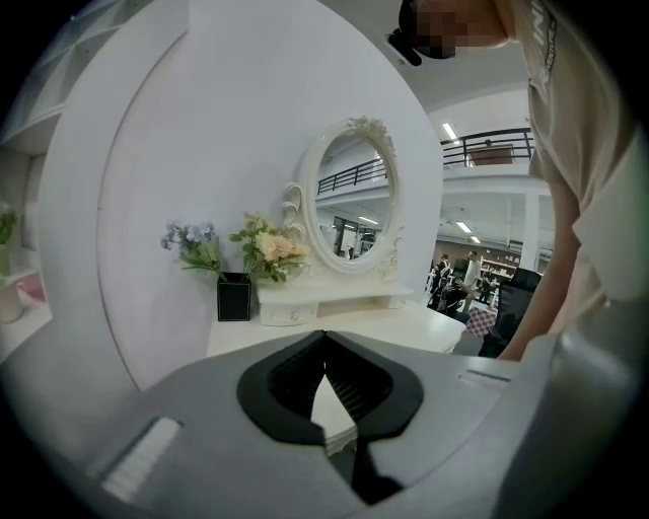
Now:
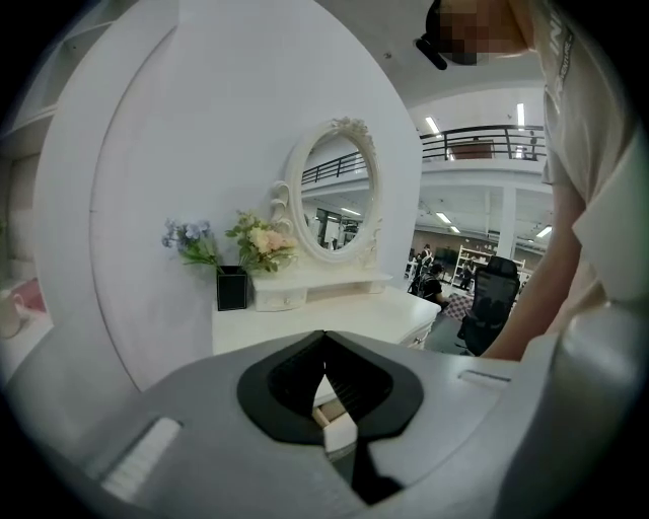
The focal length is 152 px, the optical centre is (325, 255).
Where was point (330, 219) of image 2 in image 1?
[346, 227]
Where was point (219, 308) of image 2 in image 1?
[219, 319]
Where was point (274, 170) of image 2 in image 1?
[286, 172]
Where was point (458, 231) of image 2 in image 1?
[479, 241]
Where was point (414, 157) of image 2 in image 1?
[435, 160]
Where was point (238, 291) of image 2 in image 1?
[240, 301]
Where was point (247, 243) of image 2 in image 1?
[253, 249]
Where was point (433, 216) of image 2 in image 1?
[453, 225]
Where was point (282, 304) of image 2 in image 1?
[289, 318]
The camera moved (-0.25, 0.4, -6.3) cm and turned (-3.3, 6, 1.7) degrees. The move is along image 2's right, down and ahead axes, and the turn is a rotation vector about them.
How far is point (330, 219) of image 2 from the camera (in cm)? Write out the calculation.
Match in image 1: (346, 227)
Lens distortion: small
With the camera's turn undone = (346, 227) rotated by (3.3, -6, -1.7) degrees = (329, 218)
Shift in x = 329 - 330 = -1 px, too small to triangulate
Estimated depth ~ 71.6 cm
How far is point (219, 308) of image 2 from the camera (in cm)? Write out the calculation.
Match in image 1: (219, 319)
Lens distortion: too large to triangulate
Estimated depth ~ 39.6 cm
